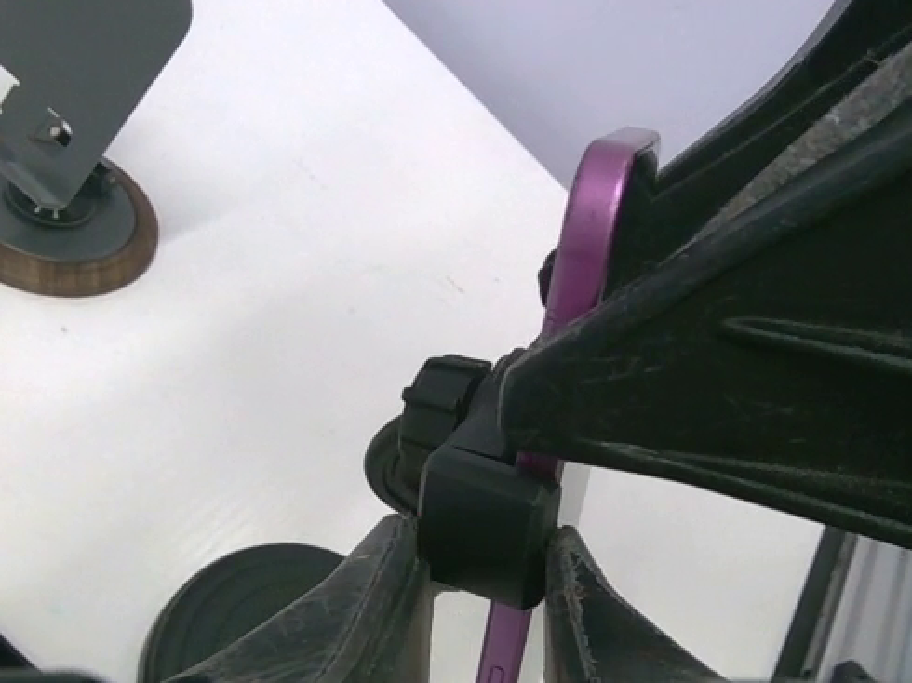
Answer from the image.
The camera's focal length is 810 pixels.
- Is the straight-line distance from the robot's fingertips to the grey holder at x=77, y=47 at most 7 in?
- no
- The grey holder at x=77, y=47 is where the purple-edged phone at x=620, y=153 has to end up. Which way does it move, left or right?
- left
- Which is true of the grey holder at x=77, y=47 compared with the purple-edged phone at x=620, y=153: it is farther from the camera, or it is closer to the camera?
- farther
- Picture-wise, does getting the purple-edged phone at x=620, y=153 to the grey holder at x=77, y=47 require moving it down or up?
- up
